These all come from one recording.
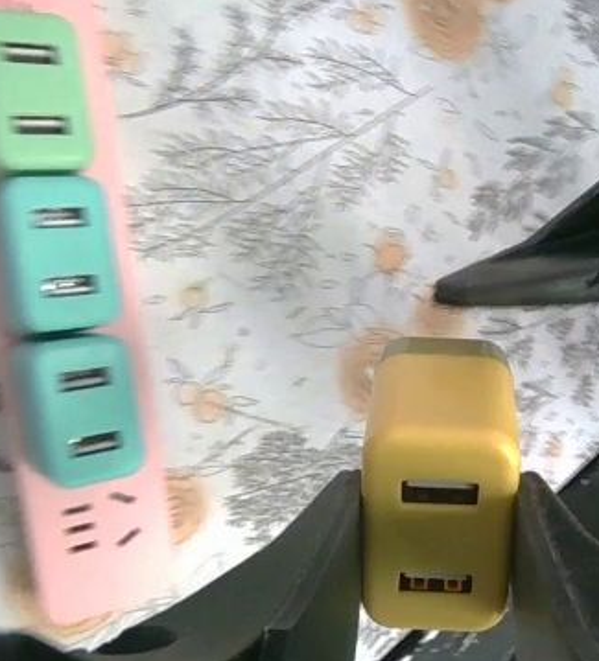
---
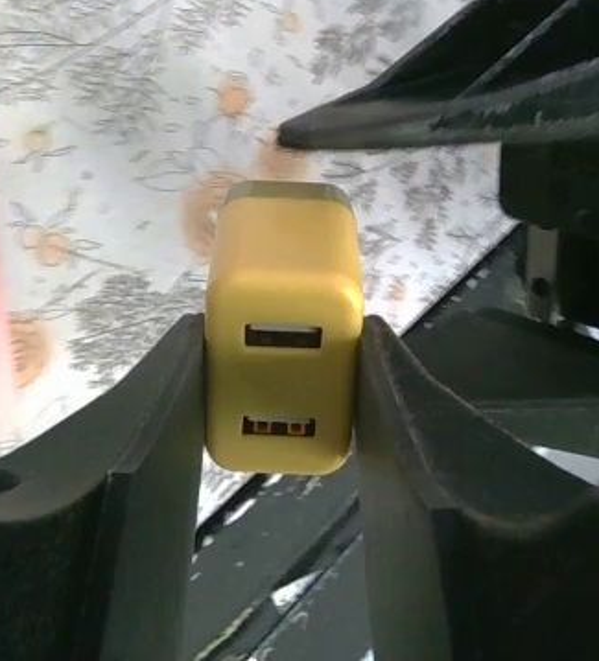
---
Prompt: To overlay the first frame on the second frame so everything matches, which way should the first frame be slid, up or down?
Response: up

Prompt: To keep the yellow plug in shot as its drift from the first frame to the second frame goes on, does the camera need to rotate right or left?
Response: left

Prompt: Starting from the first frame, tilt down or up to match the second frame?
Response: down

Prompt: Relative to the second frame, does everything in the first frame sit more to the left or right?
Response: right

